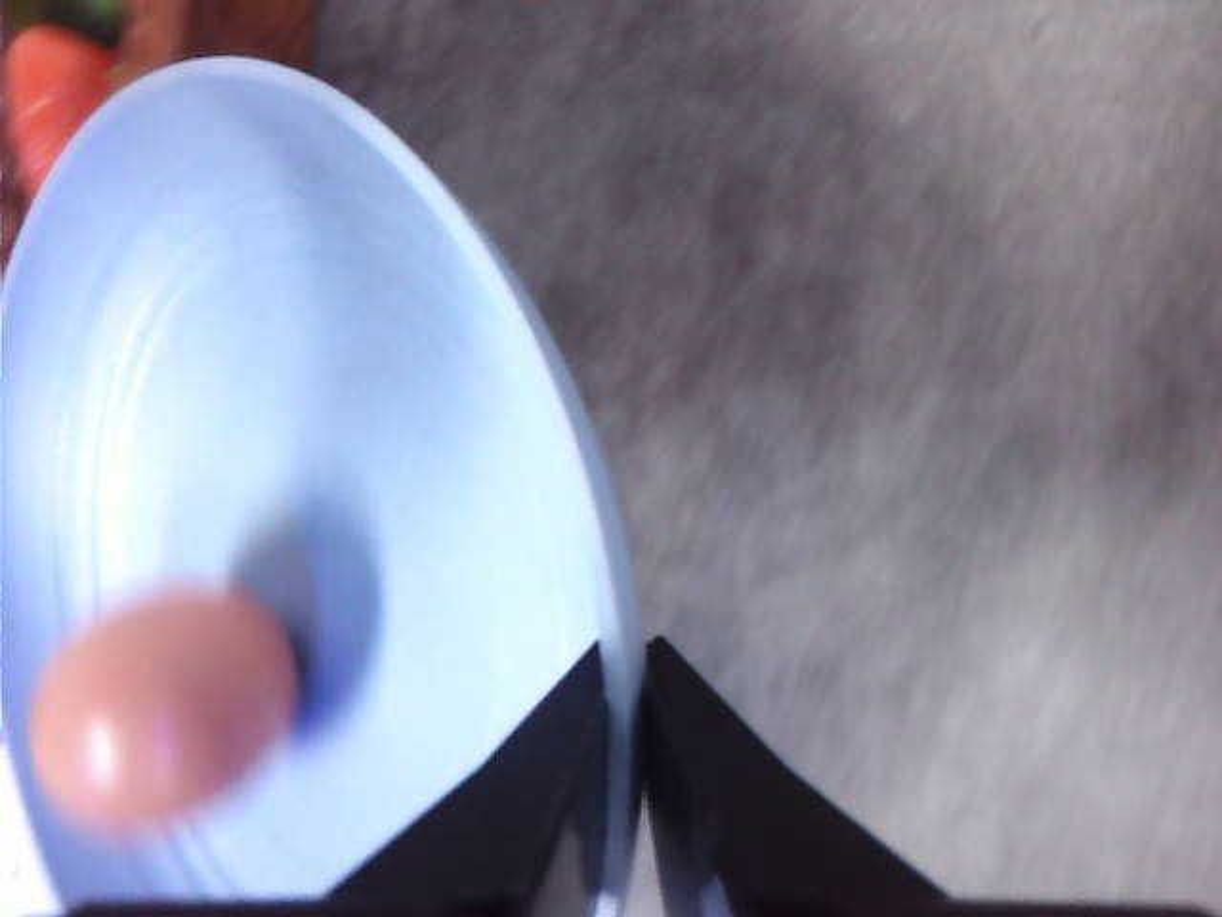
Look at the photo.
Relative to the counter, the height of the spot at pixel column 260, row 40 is 2.4 centimetres.
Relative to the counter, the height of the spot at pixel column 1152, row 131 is 0.0 centimetres.
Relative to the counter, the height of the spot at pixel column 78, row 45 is 4.5 centimetres.
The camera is 17.0 centimetres above the counter.
